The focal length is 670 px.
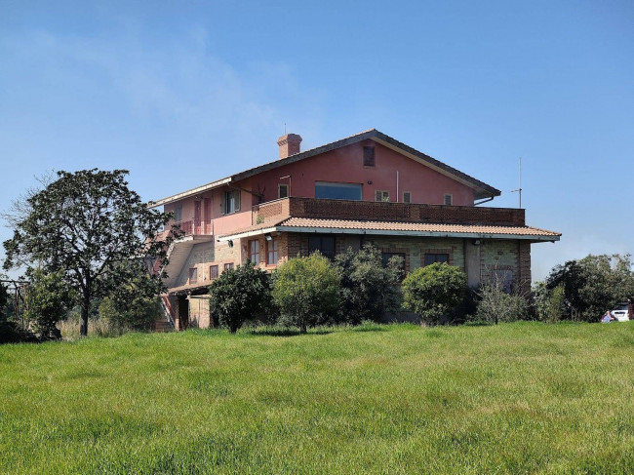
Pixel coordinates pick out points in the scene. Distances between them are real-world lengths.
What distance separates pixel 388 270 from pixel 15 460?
19.3 m

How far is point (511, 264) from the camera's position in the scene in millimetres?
29188

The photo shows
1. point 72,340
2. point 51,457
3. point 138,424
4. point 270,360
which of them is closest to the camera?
point 51,457

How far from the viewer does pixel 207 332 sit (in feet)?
69.4

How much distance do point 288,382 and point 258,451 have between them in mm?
3595

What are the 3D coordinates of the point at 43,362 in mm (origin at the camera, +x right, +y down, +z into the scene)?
(-5356, 2444, 13195)

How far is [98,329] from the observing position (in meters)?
24.4

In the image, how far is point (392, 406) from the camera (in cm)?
792

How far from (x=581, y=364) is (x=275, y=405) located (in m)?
5.97

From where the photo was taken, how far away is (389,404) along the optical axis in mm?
8016

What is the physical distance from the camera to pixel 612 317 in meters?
28.5

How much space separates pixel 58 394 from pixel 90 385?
28.1 inches

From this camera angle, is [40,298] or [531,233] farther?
[531,233]

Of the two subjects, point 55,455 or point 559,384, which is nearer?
point 55,455

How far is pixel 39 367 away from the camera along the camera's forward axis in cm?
1252

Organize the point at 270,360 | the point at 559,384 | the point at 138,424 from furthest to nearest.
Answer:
the point at 270,360, the point at 559,384, the point at 138,424

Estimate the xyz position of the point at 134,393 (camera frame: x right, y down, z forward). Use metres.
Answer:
(-2.49, 2.13, 9.18)

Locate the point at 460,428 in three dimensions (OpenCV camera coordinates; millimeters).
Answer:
(1450, 1927, 6793)

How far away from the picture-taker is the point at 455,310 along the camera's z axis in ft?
87.0

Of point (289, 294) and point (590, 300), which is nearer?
point (289, 294)

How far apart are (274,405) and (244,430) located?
136 centimetres

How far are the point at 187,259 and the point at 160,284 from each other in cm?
906

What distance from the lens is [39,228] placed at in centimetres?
2366
